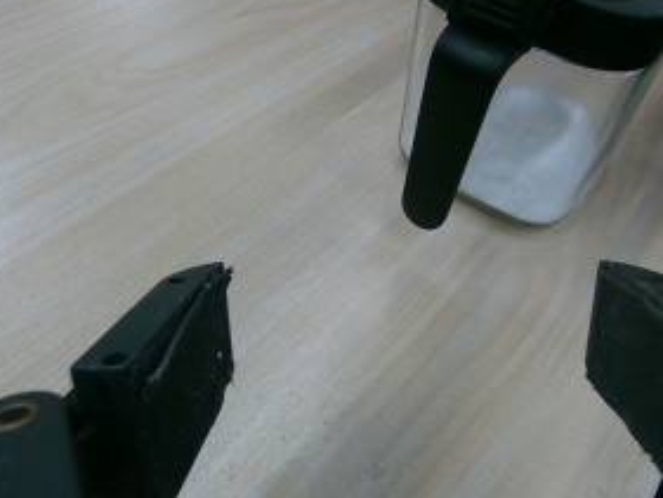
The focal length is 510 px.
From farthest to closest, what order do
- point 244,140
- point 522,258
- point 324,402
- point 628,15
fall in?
point 244,140 → point 522,258 → point 324,402 → point 628,15

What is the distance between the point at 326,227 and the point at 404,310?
43mm

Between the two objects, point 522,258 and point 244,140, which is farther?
point 244,140

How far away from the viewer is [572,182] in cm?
16.6

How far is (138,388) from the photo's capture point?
6.4cm

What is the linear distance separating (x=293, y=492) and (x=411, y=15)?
0.827 feet

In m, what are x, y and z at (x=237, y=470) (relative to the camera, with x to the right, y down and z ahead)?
(-0.024, 0.057, 0.133)

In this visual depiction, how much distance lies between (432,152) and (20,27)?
235 millimetres

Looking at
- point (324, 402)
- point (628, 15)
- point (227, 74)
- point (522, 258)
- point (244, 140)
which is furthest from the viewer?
point (227, 74)

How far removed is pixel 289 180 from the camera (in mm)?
200

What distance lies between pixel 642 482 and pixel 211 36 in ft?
0.851

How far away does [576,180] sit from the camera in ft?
0.545

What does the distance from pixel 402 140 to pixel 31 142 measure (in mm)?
146

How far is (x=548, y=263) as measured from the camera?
0.176 m

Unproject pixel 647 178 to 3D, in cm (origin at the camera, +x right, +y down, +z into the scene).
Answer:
(13.2, -3.0, 20.4)

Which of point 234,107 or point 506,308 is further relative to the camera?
point 234,107

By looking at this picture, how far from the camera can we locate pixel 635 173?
0.205 metres

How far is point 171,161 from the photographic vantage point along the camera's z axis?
205 mm

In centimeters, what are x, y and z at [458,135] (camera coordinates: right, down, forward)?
(3.4, -3.0, 13.3)

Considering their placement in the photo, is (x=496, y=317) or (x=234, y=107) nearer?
(x=496, y=317)

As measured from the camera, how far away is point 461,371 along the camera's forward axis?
0.150 m

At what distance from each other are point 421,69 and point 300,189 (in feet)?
0.207

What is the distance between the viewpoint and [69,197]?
19.3 centimetres
